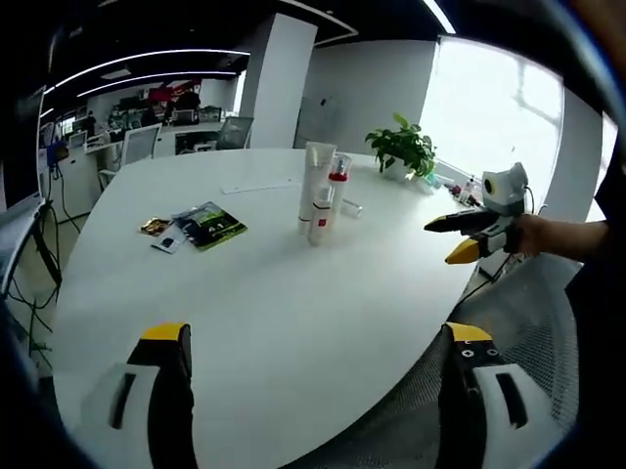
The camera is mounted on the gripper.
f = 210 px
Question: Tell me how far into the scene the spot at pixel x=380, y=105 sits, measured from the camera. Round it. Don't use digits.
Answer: two hundred forty centimetres

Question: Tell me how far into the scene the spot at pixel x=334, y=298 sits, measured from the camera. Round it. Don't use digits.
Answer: thirty centimetres

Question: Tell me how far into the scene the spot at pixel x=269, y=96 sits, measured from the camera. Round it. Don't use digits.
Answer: two hundred thirty-six centimetres

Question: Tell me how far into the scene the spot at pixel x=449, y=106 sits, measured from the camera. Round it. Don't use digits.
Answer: one hundred seventy-three centimetres

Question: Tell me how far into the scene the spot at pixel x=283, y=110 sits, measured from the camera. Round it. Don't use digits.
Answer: two hundred sixty centimetres

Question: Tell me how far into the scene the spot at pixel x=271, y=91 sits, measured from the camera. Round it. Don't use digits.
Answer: two hundred thirty-three centimetres

